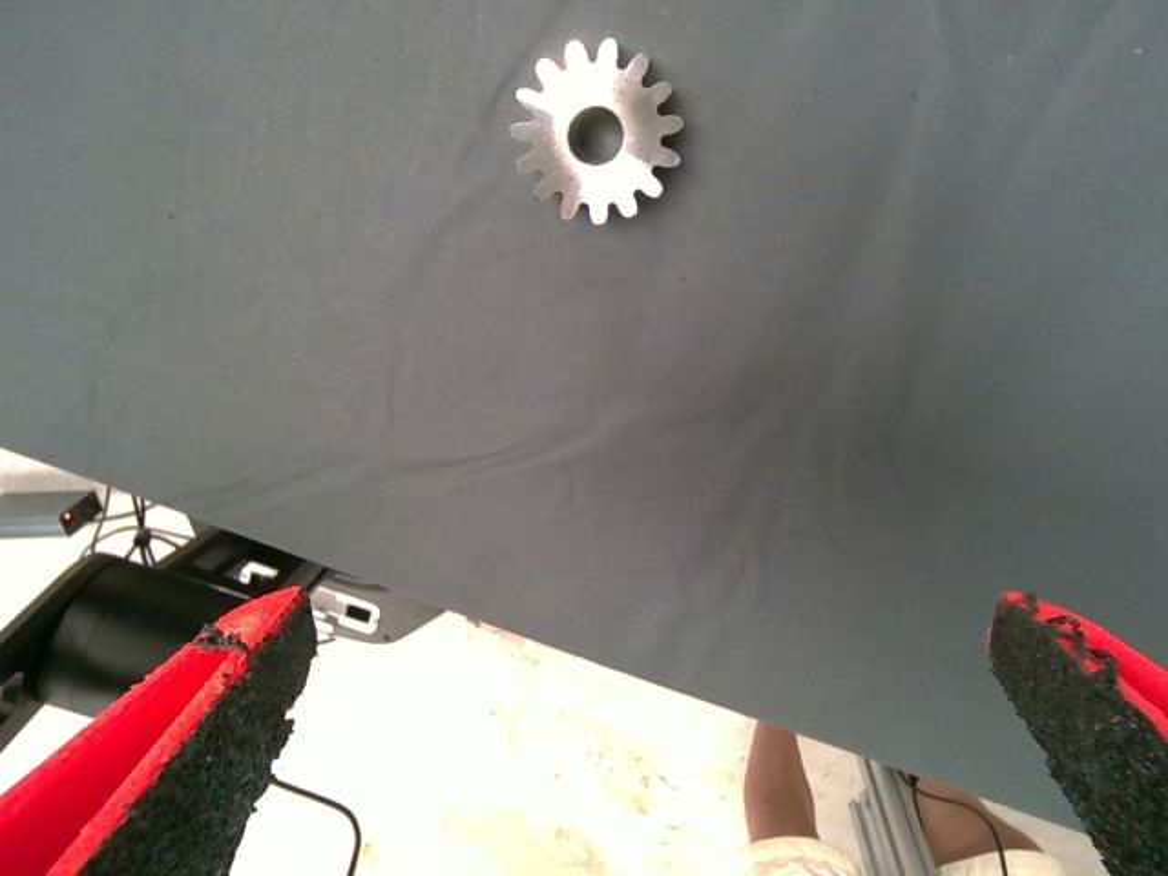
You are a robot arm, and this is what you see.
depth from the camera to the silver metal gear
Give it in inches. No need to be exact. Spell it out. Eight inches.
